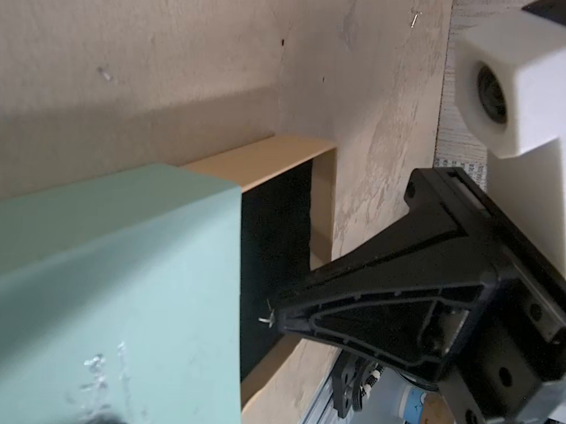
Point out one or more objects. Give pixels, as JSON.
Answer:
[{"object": "earrings", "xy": [264, 316]}]

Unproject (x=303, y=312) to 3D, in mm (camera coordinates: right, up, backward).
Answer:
(9, -39, -161)

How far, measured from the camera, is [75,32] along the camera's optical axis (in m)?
0.099

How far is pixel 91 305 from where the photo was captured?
0.078 meters

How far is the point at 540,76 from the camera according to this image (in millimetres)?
98

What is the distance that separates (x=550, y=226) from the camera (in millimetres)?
130

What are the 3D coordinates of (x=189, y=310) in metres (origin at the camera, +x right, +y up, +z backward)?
(-0.024, -0.024, -0.102)

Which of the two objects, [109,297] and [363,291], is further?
[363,291]

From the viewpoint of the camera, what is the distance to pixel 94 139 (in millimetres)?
109

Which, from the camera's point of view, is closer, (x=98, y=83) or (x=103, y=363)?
(x=103, y=363)

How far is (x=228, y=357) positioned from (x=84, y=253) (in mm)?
60

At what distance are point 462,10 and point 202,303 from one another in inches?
20.44

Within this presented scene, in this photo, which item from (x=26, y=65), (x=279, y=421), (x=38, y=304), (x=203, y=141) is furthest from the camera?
(x=279, y=421)

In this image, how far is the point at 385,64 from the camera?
0.929ft

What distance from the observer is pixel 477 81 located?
4.60 inches

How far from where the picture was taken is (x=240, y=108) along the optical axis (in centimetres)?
15.6

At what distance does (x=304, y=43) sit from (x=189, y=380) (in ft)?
0.479

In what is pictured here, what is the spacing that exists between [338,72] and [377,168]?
0.112m
